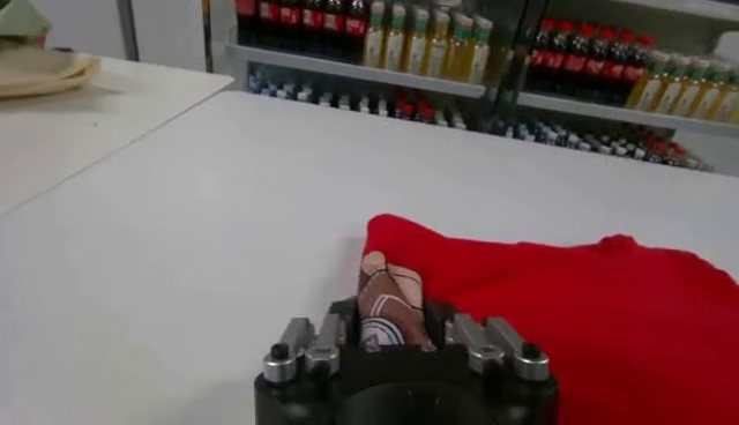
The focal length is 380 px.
Please tell me whether the surface at (22, 297) or the surface at (232, 211) is farther from the camera. Reply in plain English.
Of the surface at (22, 297) and the surface at (232, 211), the camera is farther from the surface at (232, 211).

How far is the surface at (292, 232) from me, looking through this camera? No need to be exact. Reply in plain English.
From the lens, the surface at (292, 232) is about 12 inches away.

How much is the distance from the surface at (232, 211) to the surface at (292, 232)? No need to be exact. Reply in plain English.
The 3D distance between the surface at (232, 211) and the surface at (292, 232) comes to 2 inches.

